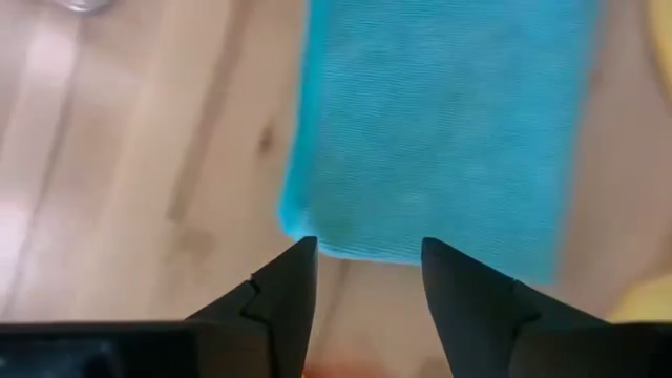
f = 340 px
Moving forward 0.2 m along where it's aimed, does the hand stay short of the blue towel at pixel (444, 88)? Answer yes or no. no
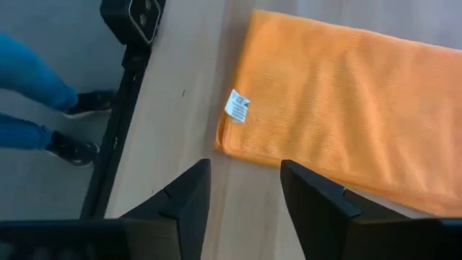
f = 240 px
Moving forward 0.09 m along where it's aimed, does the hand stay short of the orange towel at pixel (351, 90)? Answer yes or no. yes
